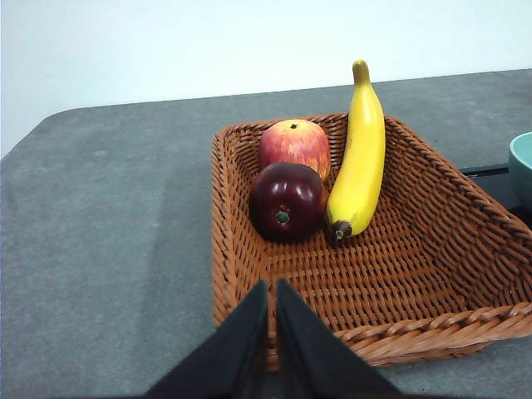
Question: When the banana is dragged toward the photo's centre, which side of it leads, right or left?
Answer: left

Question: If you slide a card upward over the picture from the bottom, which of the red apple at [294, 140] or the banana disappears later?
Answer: the red apple

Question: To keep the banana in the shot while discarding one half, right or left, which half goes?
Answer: left

